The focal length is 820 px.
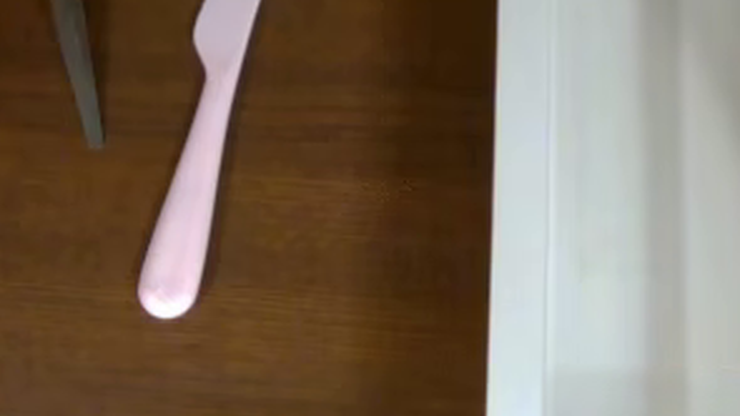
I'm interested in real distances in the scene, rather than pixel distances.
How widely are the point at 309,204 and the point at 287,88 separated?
47 mm

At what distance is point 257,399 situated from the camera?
0.299 m

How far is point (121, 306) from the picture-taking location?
0.307 meters

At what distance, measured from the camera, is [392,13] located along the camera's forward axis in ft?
1.059

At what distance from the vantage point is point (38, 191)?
316 mm

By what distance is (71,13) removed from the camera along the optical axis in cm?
32.3

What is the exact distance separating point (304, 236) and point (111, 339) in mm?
79

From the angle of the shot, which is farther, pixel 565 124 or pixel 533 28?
pixel 565 124

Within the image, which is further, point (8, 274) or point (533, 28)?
point (8, 274)

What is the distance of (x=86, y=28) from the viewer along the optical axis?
0.327 m

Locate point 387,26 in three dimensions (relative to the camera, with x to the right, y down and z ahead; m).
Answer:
(0.007, -0.072, 0.322)

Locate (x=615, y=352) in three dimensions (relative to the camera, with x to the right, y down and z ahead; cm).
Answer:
(9.1, 5.3, 29.6)

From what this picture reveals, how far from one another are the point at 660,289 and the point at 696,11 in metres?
0.111

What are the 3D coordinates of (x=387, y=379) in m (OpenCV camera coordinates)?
(0.007, 0.062, 0.299)

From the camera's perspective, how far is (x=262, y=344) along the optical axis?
0.993 feet

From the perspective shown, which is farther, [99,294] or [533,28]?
[99,294]

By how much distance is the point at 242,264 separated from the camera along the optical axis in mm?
308

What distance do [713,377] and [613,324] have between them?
0.039 metres

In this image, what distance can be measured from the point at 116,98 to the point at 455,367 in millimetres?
165

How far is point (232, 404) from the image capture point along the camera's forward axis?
11.80 inches

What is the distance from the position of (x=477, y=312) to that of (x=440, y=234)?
1.26 inches
